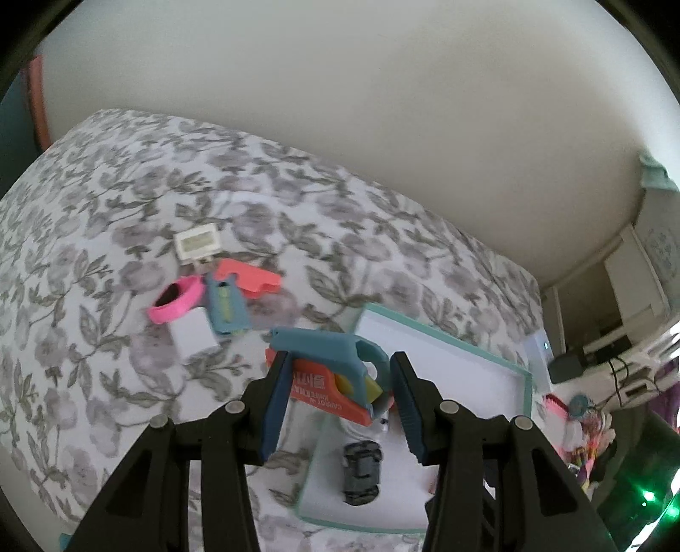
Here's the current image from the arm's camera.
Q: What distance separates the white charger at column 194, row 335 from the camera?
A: 21.3 cm.
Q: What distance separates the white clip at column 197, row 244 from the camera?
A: 25.7 cm.
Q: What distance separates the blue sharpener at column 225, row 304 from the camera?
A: 24.0 cm.
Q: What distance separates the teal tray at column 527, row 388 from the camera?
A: 29.9 cm.
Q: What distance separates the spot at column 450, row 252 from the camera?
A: 40.4 cm.
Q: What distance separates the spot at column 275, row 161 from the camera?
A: 39.1 cm.
